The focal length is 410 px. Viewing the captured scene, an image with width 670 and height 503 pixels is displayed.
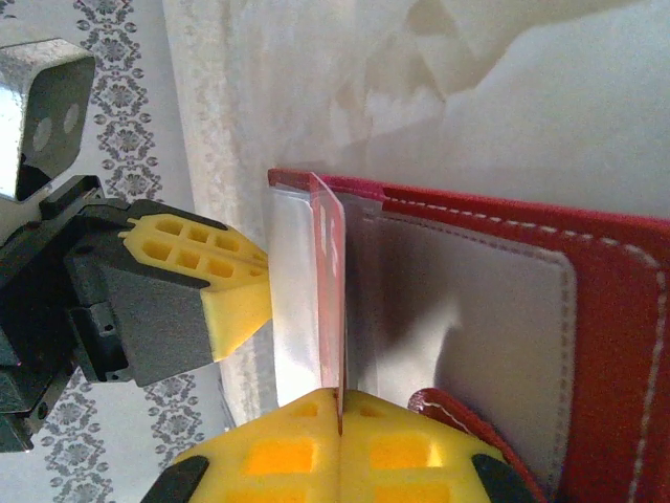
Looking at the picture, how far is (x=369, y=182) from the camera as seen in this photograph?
0.335ft

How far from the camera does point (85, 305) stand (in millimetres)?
146

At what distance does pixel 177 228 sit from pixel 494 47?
142mm

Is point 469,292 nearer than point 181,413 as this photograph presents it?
Yes

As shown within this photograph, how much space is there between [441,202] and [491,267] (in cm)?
1.7

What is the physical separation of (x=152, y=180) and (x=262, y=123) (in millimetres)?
454

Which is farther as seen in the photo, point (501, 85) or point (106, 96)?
point (106, 96)

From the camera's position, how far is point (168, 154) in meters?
0.584

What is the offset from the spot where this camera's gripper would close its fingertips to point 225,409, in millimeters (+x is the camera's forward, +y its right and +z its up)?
(504, -160, -188)

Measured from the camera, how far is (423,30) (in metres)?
0.078

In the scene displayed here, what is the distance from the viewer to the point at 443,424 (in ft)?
0.239

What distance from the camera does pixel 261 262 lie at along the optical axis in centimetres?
17.0

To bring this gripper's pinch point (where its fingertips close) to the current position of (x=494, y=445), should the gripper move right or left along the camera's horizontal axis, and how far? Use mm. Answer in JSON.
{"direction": "right", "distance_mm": 27}

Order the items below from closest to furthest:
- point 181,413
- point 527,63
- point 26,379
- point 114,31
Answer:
point 527,63 < point 26,379 < point 114,31 < point 181,413

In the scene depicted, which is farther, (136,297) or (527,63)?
(136,297)

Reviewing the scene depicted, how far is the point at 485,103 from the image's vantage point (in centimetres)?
6.7

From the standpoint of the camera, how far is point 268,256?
17.4cm

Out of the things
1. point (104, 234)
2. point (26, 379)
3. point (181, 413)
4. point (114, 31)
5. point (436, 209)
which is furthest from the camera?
point (181, 413)

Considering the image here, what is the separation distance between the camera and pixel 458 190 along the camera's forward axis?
0.076 metres

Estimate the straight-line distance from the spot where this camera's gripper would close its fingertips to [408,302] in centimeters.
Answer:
3.0

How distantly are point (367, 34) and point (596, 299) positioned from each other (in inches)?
2.99

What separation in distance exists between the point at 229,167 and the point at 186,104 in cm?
21.5

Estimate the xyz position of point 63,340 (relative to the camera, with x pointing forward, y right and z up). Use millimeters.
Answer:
(147, -98, -30)

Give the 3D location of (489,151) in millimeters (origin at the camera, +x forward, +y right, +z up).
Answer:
(68, 25, 17)

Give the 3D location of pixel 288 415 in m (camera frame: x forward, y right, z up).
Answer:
(0.077, -0.009, -0.030)

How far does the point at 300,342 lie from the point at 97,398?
1.778ft

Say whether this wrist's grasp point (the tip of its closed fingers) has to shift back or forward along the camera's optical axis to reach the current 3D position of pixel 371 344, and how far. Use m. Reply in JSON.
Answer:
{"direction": "forward", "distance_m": 0.021}
